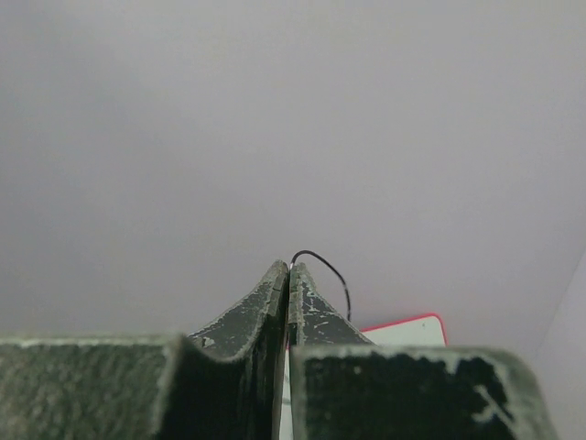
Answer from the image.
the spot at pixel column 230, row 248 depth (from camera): 27 in.
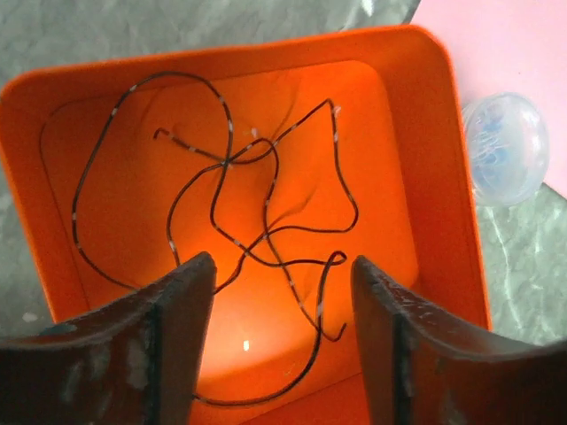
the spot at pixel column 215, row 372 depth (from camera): 8 in.
